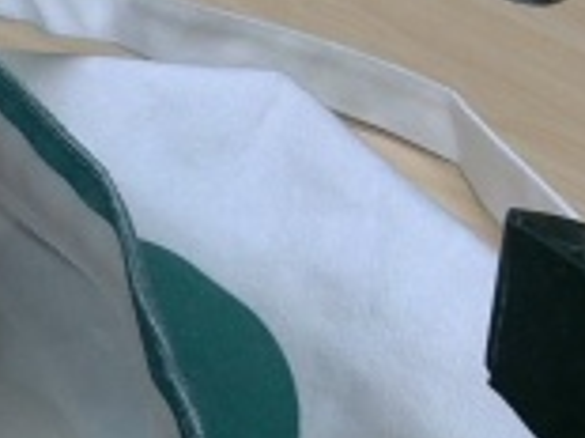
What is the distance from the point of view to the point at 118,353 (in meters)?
0.180

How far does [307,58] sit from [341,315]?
0.128 meters

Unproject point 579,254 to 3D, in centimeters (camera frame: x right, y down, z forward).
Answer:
(3.0, 0.4, 9.3)

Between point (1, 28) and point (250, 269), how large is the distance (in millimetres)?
166

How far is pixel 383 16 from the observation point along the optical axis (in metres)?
0.367

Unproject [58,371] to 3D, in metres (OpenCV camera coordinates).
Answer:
(-0.056, 0.037, 0.191)

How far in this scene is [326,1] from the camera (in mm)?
365

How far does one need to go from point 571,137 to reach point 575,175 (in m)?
0.020

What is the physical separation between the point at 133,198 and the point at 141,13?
74mm

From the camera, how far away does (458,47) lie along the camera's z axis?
365 mm

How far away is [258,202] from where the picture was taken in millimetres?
228

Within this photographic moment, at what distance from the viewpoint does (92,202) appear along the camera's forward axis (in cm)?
15.9

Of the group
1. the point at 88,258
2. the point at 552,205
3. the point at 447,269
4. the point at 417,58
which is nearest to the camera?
the point at 88,258

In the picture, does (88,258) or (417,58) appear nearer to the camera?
(88,258)

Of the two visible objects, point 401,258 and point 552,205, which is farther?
point 552,205

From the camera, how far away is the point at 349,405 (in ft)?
0.668

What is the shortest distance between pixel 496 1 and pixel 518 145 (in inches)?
3.40

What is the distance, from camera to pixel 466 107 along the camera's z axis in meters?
0.316

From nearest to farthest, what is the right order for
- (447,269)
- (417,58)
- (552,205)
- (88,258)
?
(88,258) → (447,269) → (552,205) → (417,58)

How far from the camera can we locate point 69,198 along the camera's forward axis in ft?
0.532

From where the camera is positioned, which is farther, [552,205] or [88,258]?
[552,205]

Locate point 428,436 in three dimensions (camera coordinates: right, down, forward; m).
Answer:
(0.030, 0.050, 0.199)

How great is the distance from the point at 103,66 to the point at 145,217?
5.0cm
